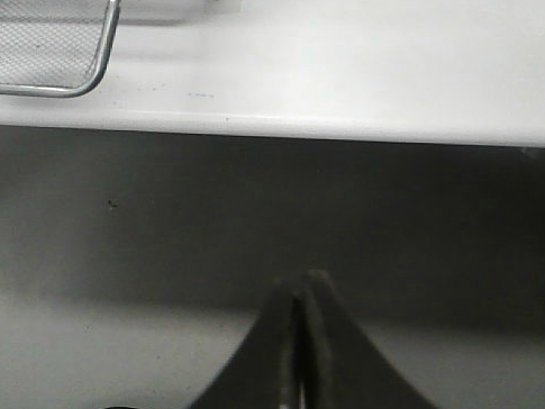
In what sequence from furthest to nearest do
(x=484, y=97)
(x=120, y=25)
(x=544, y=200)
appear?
1. (x=544, y=200)
2. (x=120, y=25)
3. (x=484, y=97)

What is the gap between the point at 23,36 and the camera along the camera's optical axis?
46.2 cm

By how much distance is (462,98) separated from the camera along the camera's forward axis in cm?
39.8

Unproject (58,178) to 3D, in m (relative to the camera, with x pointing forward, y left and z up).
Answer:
(1.250, 0.471, 0.060)

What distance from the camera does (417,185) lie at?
3.678 feet

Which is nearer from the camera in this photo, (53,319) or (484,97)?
(484,97)

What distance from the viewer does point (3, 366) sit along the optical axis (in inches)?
44.96

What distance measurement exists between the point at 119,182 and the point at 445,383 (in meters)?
0.77

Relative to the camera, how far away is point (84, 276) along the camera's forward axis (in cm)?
117.9

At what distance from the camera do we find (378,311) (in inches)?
41.85

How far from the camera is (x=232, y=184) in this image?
46.61 inches

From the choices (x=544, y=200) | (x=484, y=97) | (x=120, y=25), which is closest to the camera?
(x=484, y=97)

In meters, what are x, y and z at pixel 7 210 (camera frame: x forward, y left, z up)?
(1.246, 0.577, -0.012)

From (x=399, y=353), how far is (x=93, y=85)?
0.86 m

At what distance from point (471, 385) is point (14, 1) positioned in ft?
3.01

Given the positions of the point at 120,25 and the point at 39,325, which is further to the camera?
the point at 39,325

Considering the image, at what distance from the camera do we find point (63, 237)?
1212 millimetres

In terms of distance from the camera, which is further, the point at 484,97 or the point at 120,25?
the point at 120,25

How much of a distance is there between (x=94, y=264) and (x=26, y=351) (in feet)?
0.67

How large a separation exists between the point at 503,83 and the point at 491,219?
738mm

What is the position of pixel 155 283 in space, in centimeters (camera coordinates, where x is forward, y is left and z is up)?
(115.1, 23.7, -16.0)

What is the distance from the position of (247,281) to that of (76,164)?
47.3 centimetres

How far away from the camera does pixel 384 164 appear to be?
114.2 cm
